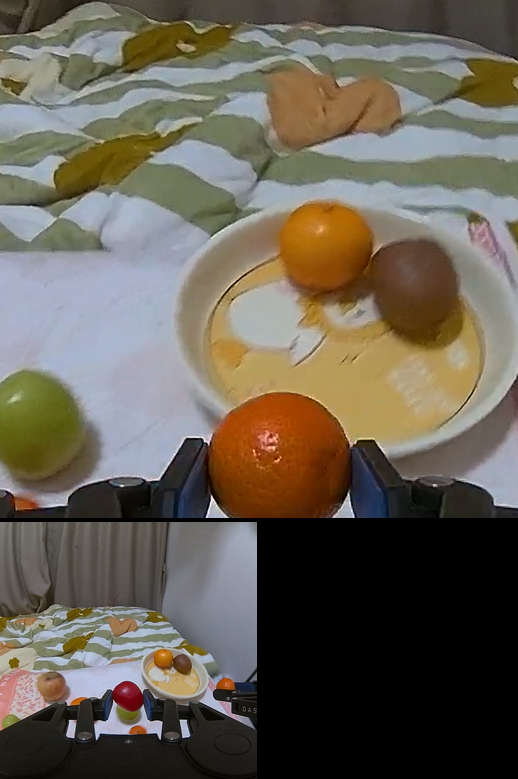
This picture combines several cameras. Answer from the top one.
Query: Set the gripper width for the brown kiwi at (x=413, y=285): how wide is it?
(a) 0.03 m
(b) 0.05 m
Result: (b) 0.05 m
Query: Camera-to-green apple at (x=32, y=426) range?
(a) 0.28 m
(b) 0.52 m
Result: (a) 0.28 m
Query: Hey, which is nearer the camera, the striped floral quilt at (x=142, y=124) or the cream bowl at (x=508, y=343)?
(a) the striped floral quilt
(b) the cream bowl
Result: (b) the cream bowl
